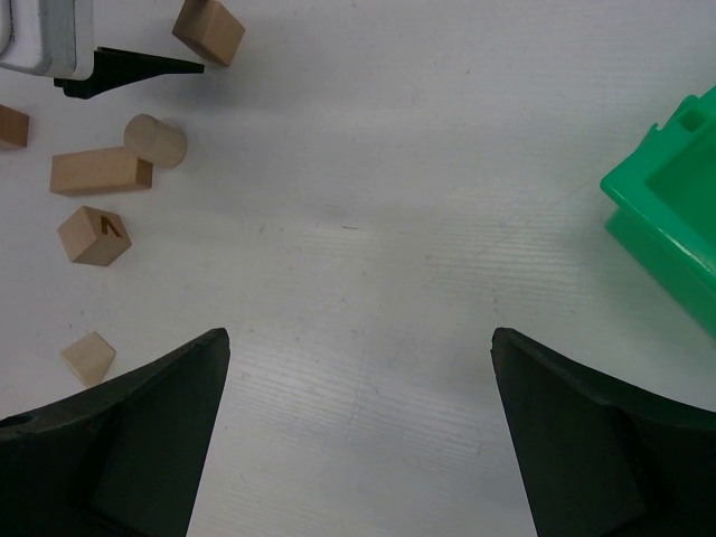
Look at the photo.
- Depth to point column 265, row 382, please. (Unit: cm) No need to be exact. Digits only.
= 28
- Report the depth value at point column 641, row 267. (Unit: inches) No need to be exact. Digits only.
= 9
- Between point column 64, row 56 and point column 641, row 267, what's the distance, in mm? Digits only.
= 269
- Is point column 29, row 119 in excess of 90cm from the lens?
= No
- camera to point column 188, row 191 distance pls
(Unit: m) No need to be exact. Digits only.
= 0.32
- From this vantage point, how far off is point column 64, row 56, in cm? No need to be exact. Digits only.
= 17
